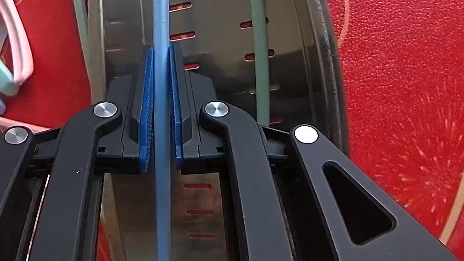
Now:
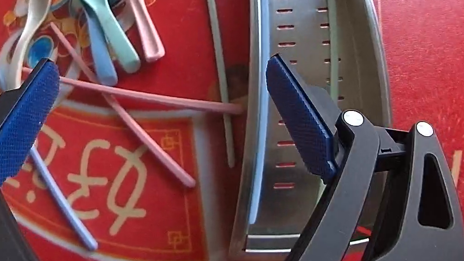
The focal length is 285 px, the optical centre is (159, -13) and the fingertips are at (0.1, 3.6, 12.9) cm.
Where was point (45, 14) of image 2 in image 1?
out of view
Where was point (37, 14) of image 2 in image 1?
out of view
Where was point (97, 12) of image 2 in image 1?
out of view
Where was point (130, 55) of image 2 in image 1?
[3, 76]
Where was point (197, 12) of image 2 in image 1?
[62, 0]
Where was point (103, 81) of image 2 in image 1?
out of view
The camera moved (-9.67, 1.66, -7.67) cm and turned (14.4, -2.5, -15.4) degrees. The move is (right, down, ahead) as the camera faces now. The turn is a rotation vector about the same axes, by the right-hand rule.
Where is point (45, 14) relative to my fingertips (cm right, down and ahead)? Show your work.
In image 1: out of view, so can't triangulate
Estimated depth ~ 30.3 cm
Right of the camera ~ -12.9 cm
Down from the camera ~ 3.0 cm
From the fingertips = (right, down, depth) - fingertips = (-12.9, 3.0, 30.3) - (0.1, 3.6, 12.9) = (-13.0, -0.6, 17.4) cm
Between the fingers? no
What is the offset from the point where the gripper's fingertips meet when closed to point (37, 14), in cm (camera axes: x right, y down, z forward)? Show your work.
In image 1: out of view, so can't triangulate
Estimated depth ~ 30.8 cm
Right of the camera ~ -14.0 cm
Down from the camera ~ 3.1 cm
From the fingertips = (right, down, depth) - fingertips = (-14.0, 3.1, 30.8) - (0.1, 3.6, 12.9) = (-14.1, -0.5, 17.9) cm
Between the fingers? no
